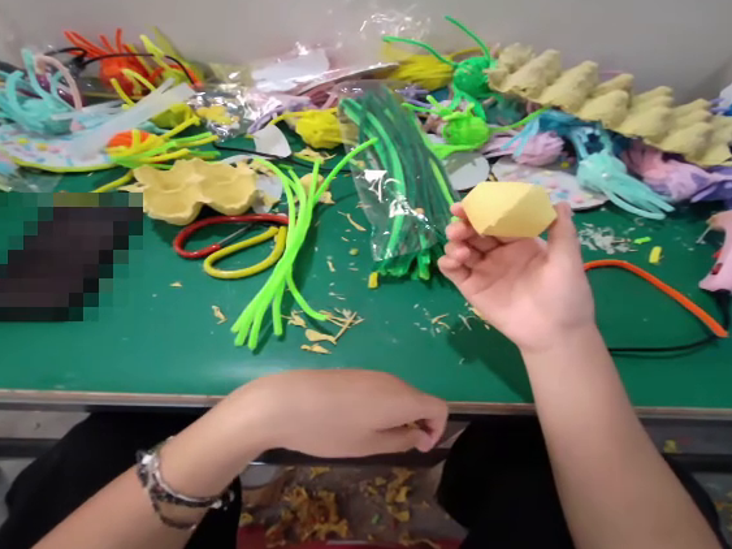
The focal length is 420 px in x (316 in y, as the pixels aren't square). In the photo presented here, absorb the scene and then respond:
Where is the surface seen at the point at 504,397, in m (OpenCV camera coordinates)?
(0.100, 0.116, 0.307)

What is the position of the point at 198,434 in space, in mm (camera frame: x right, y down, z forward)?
(-78, 99, 204)

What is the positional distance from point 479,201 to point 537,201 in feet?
0.096

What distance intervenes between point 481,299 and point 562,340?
5.7 centimetres

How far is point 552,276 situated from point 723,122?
1.417 feet

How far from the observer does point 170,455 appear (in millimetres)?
205

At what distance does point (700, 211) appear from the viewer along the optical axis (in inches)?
18.94

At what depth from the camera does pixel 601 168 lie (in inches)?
17.83

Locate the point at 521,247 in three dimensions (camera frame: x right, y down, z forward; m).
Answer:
(0.098, -0.023, 0.262)

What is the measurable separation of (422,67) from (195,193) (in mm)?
369

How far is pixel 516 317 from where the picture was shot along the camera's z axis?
26.1 cm

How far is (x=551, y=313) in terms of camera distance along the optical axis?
24.3 centimetres

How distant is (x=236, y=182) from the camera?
418 millimetres

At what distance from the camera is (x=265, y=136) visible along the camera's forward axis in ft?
1.598

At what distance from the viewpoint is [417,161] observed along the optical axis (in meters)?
0.412

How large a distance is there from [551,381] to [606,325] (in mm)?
147

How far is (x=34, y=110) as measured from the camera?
1.550 ft

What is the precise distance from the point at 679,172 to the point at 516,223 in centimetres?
35.7
